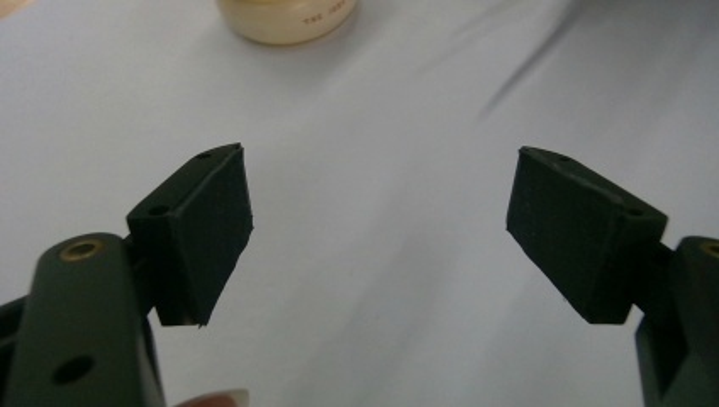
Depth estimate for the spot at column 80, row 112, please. Estimated at 0.239 m.
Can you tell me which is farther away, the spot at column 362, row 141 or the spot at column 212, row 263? I think the spot at column 362, row 141.
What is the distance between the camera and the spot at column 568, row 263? I'd estimate 0.084 m.
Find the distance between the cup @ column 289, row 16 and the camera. The cup @ column 289, row 16 sits about 0.226 m away.
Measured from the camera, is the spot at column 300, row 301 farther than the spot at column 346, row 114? No
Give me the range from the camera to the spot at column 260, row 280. Approximately 0.177 m.
